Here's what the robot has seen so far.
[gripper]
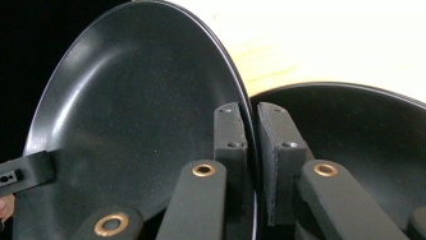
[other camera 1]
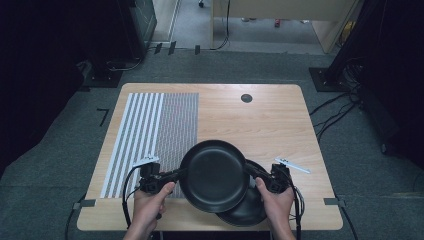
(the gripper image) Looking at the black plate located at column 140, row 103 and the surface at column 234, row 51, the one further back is the surface at column 234, row 51.
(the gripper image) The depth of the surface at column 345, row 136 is one hundred thirty-eight millimetres.
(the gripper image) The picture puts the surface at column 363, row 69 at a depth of one hundred seventy-one millimetres.
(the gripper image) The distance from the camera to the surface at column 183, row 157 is one hundred fifty-one millimetres.
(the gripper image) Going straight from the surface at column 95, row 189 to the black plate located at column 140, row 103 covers sixty-seven millimetres.
